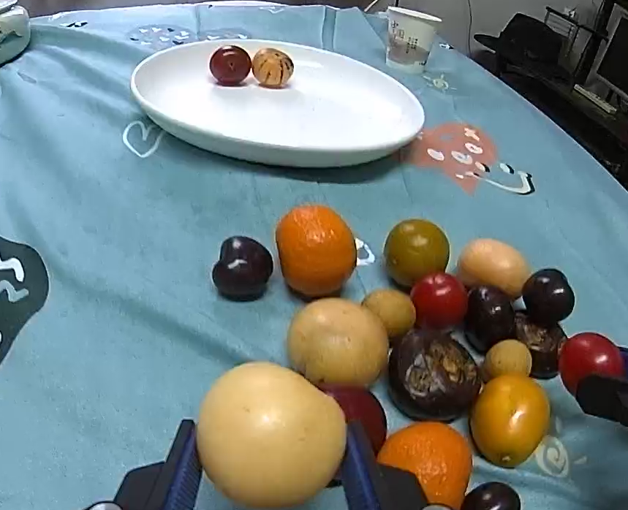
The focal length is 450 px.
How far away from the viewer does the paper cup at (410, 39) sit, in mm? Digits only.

533

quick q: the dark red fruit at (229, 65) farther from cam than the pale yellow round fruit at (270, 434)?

yep

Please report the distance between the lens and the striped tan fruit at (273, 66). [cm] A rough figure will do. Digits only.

41

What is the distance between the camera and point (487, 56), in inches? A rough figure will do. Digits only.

54

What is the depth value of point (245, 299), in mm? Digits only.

229

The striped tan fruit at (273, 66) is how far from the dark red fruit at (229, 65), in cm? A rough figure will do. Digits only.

4

